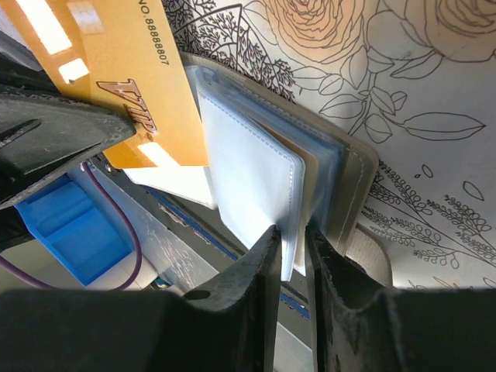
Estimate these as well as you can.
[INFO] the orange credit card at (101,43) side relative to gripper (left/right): left
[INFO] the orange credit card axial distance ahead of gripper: 3.9 centimeters
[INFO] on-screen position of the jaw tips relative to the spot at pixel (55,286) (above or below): above
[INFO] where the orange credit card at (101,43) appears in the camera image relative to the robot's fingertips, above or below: above
